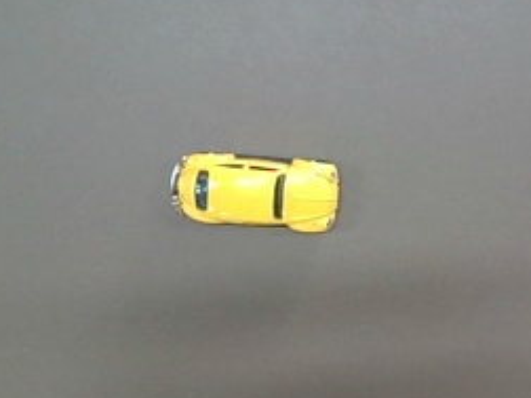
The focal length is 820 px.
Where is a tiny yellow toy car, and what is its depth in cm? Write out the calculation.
Location: (291, 194)
Opposite edges: (171, 182), (338, 199)
Apparent size = √((338 - 171)² + (199 - 182)²) = 168 px
Actual size ≈ 11.0 cm
Distance = focal length × actual size / apparent size = 820 × 11.0 / 168 = 53.7 cm
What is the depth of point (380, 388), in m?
0.578
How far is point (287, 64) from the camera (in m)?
0.543
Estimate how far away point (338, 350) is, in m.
0.573
